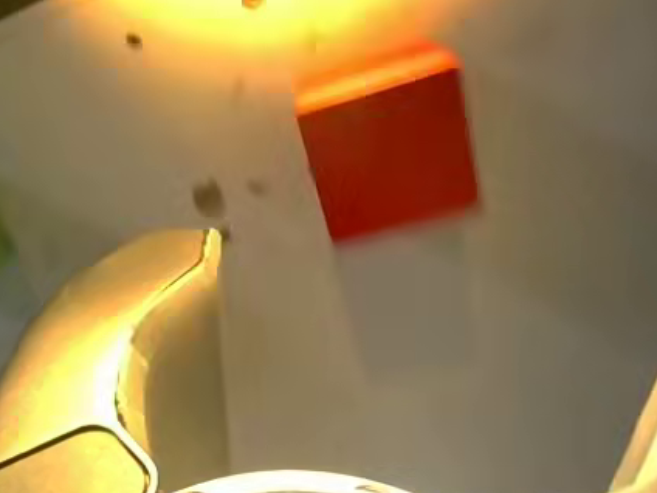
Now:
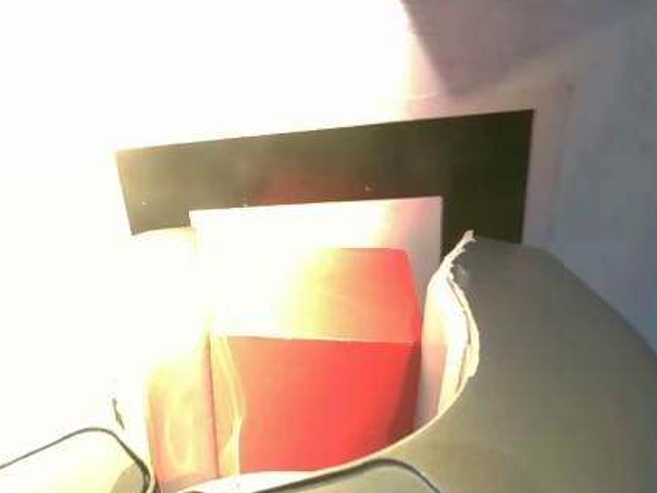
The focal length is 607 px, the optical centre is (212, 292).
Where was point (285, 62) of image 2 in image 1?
out of view
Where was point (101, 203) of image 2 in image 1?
out of view
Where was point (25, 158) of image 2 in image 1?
out of view
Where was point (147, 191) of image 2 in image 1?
out of view
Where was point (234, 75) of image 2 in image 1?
out of view
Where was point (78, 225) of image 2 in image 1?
out of view
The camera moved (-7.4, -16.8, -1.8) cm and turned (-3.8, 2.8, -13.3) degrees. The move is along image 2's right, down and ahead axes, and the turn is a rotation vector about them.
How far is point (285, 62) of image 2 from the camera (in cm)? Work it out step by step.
Same point in image 1: out of view, so can't triangulate
Depth ≈ 13.3 cm
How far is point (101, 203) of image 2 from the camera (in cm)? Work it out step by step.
Same point in image 1: out of view, so can't triangulate
Depth ≈ 16.0 cm
